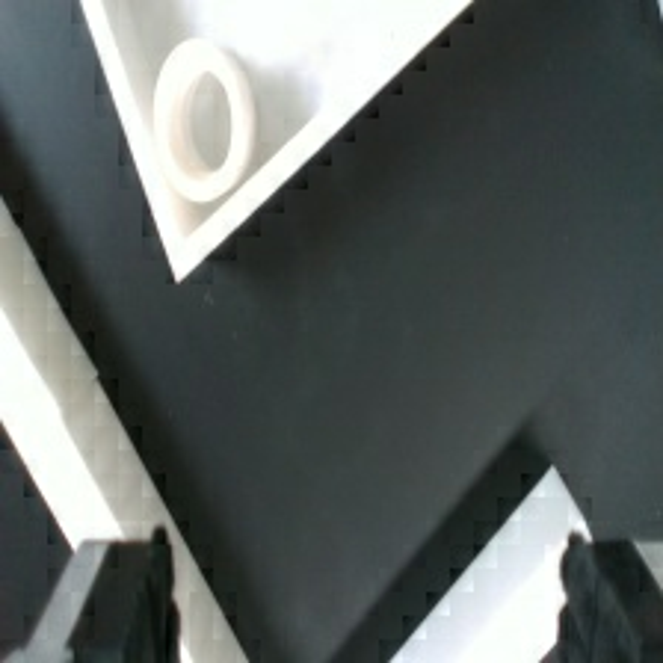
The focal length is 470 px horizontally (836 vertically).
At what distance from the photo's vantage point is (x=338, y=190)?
0.21m

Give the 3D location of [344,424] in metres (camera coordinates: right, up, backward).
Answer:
(0.004, -0.026, -0.220)

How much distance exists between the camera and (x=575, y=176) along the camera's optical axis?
0.20m

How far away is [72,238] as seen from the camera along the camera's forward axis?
21.1cm

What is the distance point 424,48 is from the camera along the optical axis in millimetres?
196

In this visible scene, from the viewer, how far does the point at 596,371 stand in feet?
0.70

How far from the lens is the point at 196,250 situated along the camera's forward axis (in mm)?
181

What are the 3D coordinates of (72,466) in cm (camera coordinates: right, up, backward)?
(-11.2, -3.3, -20.0)

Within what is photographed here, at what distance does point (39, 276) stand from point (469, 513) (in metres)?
0.21

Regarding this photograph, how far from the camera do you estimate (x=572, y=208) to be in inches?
8.02

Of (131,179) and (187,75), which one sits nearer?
(187,75)

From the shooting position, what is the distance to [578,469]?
0.720 ft

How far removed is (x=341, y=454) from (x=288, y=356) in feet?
0.12

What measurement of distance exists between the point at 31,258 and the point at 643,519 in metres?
0.29

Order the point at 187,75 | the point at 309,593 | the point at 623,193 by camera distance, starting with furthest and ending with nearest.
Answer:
1. the point at 309,593
2. the point at 623,193
3. the point at 187,75

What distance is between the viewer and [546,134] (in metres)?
0.20

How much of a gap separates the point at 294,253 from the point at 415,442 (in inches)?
2.97

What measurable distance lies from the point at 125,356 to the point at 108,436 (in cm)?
2.2

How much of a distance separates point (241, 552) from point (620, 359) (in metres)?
0.18

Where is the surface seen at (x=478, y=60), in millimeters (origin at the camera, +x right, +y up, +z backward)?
(59, 63, -197)

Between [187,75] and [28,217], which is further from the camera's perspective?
[28,217]

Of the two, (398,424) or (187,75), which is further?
(398,424)

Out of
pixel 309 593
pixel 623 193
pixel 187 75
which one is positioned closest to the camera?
pixel 187 75
